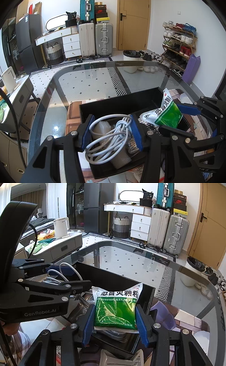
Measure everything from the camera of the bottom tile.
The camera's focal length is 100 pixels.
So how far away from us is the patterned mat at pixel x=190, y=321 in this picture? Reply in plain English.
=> Looks like 18 centimeters.
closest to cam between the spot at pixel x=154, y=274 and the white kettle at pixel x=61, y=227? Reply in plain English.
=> Pretty sure it's the spot at pixel x=154, y=274.
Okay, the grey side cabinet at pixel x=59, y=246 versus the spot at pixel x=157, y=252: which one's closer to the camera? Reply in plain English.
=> The grey side cabinet at pixel x=59, y=246 is the nearer one.
